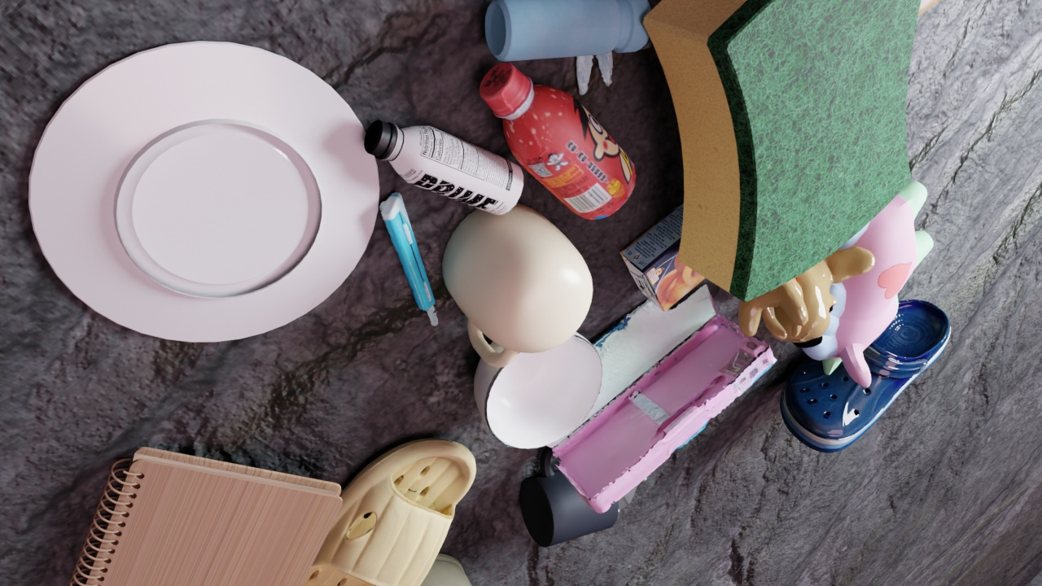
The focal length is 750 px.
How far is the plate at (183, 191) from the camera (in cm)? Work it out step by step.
Edges: (28, 191), (379, 191)
True size: about 22.4 cm
Size in pixels = 379 - 28 = 351 px
Depth = focal length * true size / size in pixels = 750 * 22.4 / 351 = 47.9 cm
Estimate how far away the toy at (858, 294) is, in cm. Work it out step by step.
Edges: (915, 181), (828, 374)
True size: about 21.7 cm
Size in pixels = sqrt((915 - 828)^2 + (374 - 181)^2) = 212 px
Depth = focal length * true size / size in pixels = 750 * 21.7 / 212 = 76.8 cm
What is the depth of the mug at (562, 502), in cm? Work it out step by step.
Edges: (538, 457), (616, 521)
True size: about 10.4 cm
Size in pixels = sqrt((616 - 538)^2 + (521 - 457)^2) = 101 px
Depth = focal length * true size / size in pixels = 750 * 10.4 / 101 = 77.2 cm
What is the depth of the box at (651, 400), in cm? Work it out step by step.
Edges: (556, 465), (727, 318)
True size: about 21.3 cm
Size in pixels = sqrt((727 - 556)^2 + (465 - 318)^2) = 225 px
Depth = focal length * true size / size in pixels = 750 * 21.3 / 225 = 71.0 cm
